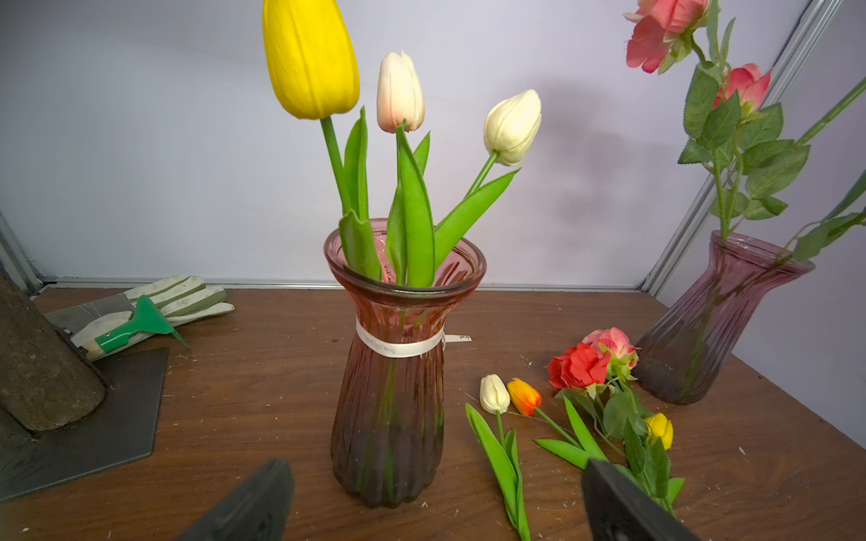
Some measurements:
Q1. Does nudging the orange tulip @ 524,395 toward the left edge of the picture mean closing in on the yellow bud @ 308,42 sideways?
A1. yes

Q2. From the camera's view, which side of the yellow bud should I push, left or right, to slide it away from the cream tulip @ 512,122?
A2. right

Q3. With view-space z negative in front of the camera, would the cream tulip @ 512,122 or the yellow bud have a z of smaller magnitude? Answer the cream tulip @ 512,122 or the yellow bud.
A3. the yellow bud

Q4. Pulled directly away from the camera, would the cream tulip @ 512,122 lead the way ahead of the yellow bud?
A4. yes

